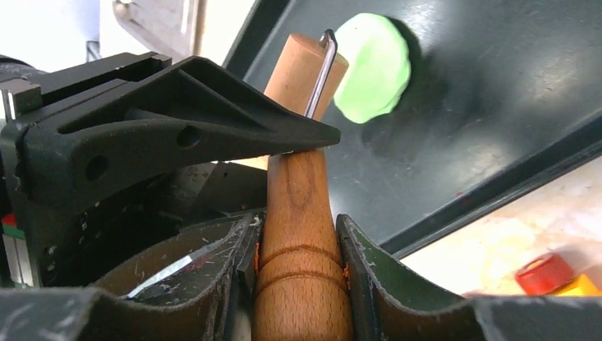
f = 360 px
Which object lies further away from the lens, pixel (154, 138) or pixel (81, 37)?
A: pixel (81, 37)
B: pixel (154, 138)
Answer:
A
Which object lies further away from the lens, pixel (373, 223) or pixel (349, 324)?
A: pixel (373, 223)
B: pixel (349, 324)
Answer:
A
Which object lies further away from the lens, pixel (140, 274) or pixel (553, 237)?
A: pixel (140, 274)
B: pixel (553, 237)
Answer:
B
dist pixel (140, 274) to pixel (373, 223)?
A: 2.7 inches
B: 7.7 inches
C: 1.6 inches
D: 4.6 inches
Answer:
B
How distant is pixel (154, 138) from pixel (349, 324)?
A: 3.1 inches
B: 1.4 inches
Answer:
A
